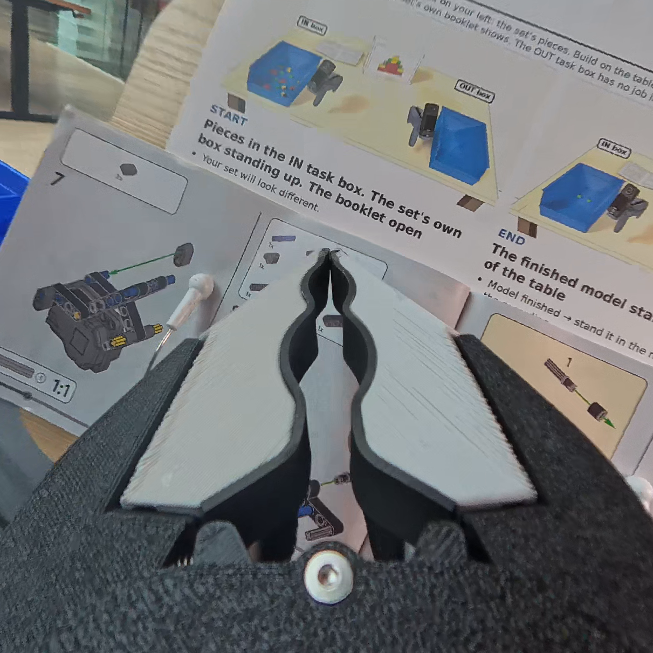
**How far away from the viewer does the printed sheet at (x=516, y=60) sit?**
Around 16.9 centimeters.

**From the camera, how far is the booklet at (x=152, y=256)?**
Around 18.7 centimeters.

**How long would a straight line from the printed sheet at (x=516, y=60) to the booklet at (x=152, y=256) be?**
Around 17.3 centimeters.

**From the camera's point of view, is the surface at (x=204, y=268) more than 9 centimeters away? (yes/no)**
Yes.

